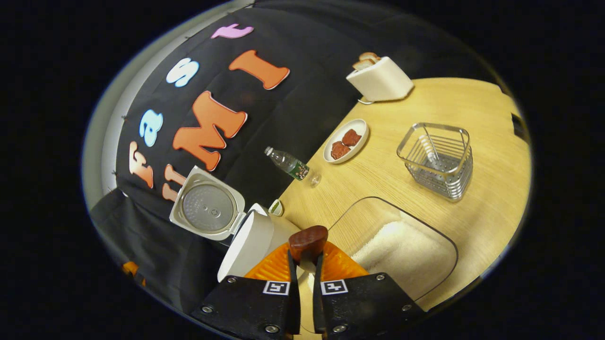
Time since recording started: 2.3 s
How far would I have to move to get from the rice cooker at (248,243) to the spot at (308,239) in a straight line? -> My estimate is 19.1 cm.
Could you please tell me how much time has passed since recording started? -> 2.3 seconds have passed since recording started.
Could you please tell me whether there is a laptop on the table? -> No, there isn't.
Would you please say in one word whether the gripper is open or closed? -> Closed
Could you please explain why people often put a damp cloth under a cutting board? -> A damp cloth helps keep the cutting board from sliding around while someone is chopping.
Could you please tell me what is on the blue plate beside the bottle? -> The plate beside the bottle is actually white, and it holds some reddish-brown food.
